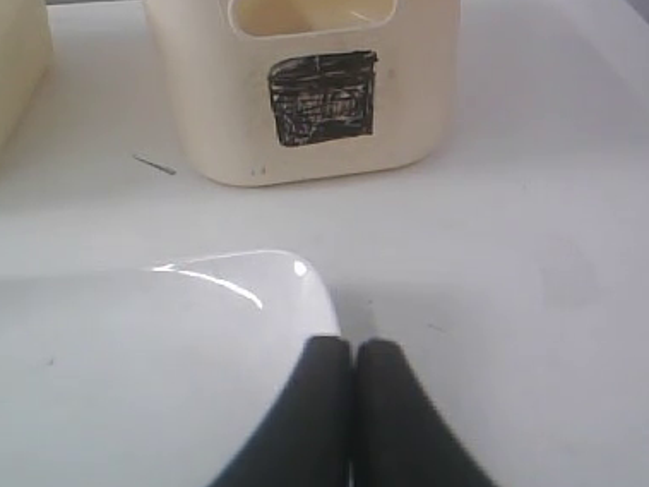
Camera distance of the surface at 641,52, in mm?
556
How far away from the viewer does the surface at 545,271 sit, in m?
0.389
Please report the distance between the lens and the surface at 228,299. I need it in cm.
38.8
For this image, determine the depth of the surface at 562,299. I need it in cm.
37.4
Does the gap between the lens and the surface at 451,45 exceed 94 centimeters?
No.
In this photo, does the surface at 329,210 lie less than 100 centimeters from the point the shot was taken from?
Yes.
